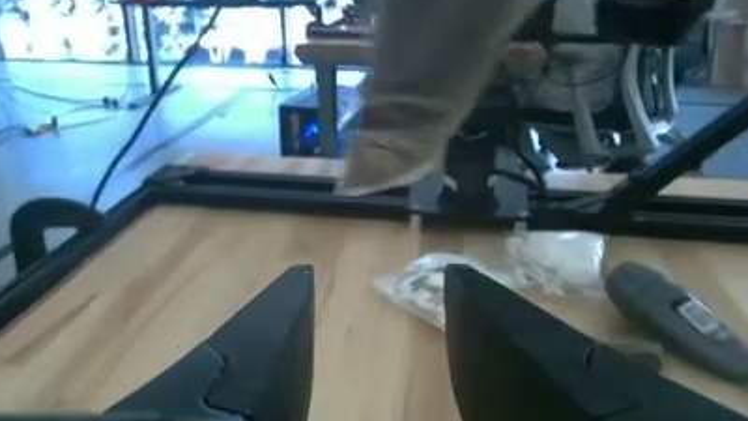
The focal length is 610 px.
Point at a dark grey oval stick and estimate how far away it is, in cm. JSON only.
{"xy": [655, 304], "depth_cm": 43.8}
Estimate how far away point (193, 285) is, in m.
0.543
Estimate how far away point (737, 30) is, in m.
3.753
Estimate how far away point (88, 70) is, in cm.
476.4
